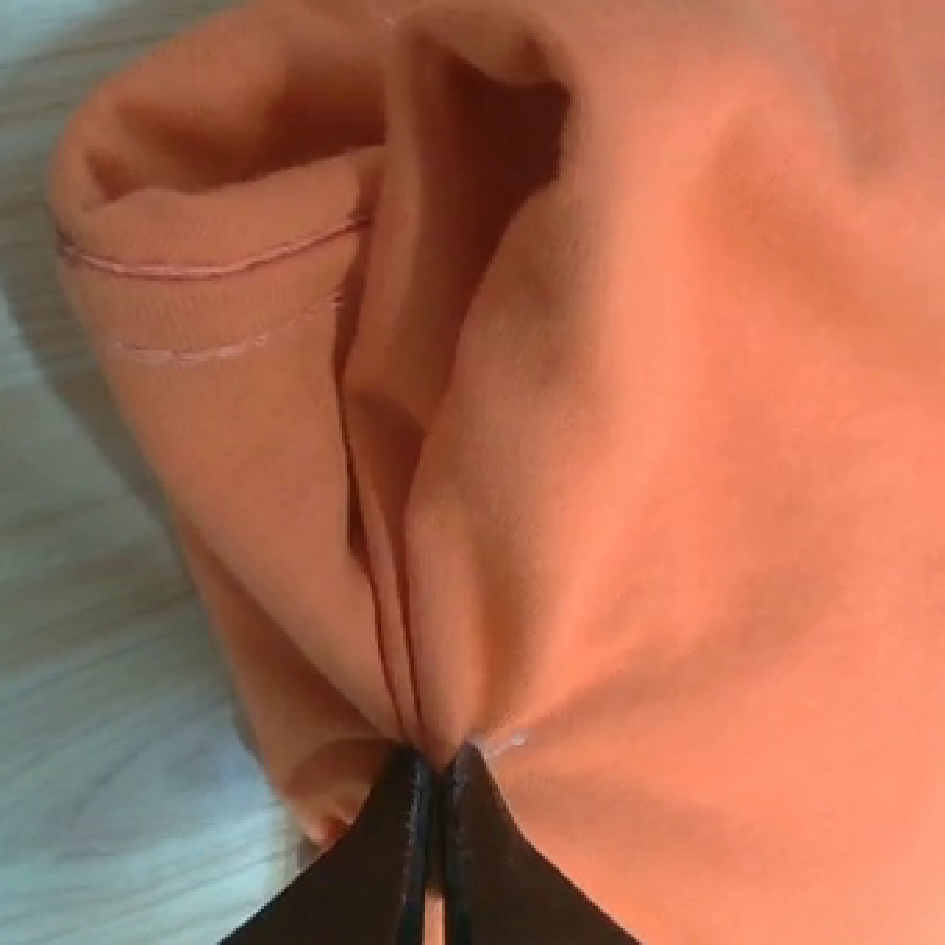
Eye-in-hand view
the orange cloth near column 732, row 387 horizontal side vs hand: right
the orange cloth forward offset from the fingertips along the gripper's pointing direction (cm): 2.7
